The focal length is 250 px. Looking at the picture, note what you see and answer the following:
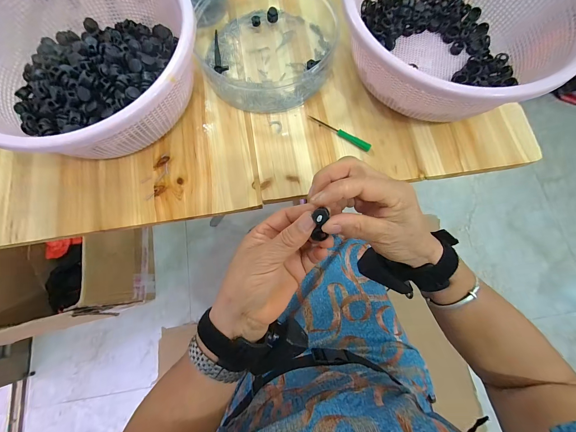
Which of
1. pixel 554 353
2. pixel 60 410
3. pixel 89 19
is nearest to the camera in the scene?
pixel 554 353

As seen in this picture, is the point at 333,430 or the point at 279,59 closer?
the point at 333,430

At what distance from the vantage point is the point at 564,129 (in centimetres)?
127.6

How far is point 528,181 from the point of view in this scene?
3.780 feet

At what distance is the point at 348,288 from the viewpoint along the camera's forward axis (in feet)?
1.715

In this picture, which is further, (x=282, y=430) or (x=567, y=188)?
(x=567, y=188)

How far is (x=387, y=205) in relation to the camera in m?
0.218

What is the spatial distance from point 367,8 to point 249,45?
181 millimetres

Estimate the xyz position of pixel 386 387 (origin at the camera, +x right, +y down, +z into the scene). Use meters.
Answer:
(0.125, 0.218, 0.321)

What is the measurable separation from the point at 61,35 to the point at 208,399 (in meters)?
0.504

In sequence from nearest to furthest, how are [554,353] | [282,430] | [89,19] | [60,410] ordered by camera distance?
[282,430] < [554,353] < [89,19] < [60,410]

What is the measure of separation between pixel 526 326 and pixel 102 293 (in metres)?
0.928

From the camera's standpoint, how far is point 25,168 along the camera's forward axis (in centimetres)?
34.6

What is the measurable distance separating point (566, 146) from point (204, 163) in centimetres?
179.9

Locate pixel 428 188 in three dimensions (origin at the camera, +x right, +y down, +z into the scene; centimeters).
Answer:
(68.9, -13.4, 123.0)

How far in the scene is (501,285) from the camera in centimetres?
108.9

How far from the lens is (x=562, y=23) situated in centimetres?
29.6

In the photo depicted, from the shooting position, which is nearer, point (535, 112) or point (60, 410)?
point (60, 410)

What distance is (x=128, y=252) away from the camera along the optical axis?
2.801ft

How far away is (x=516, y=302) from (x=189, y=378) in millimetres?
1395

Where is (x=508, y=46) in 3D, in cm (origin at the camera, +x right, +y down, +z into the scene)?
(31.3, -24.0, 35.6)

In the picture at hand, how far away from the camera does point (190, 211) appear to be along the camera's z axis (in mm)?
328

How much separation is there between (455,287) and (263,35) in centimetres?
44.1
